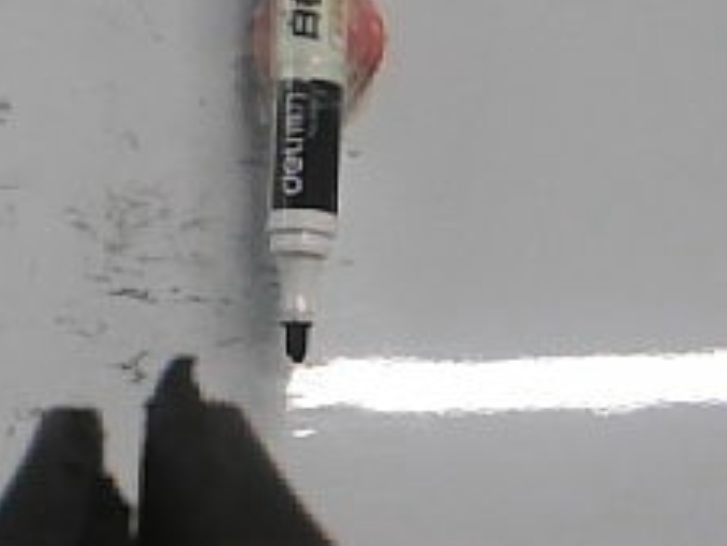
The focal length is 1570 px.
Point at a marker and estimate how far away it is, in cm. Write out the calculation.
Pixel: (316, 24)
Edge pixels: (258, 43), (381, 43)
Size in the image = 381 - 258 = 123 px
Physical size ≈ 2.8 cm
Depth = focal length × physical size / size in the image = 1570 × 2.8 / 123 = 35.7 cm
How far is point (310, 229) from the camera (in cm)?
32.2
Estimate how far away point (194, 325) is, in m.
0.344
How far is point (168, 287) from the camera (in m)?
0.346
